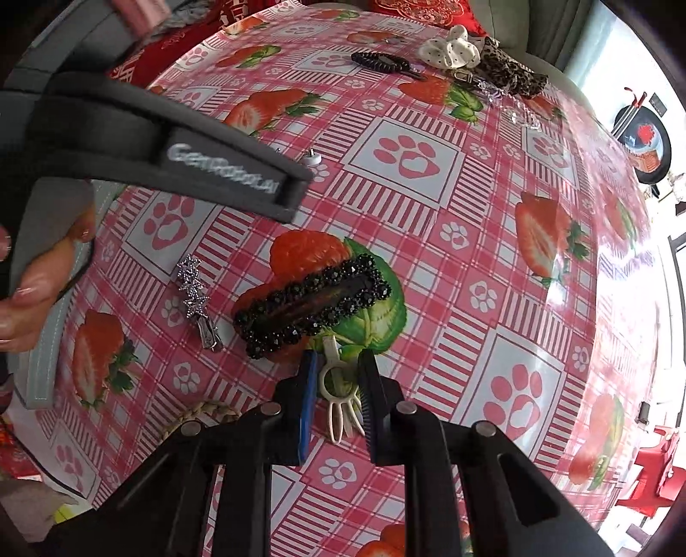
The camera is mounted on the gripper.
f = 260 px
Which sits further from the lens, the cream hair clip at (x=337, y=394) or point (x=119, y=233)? Point (x=119, y=233).
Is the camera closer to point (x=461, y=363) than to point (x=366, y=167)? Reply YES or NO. YES.
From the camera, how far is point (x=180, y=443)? 6 cm.
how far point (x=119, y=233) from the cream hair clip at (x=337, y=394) 20 cm.
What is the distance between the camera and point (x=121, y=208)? 16 cm.
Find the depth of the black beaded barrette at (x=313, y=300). 13 cm.
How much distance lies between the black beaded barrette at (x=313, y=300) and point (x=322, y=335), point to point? 2 cm.
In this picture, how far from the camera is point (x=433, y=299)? 14 cm.
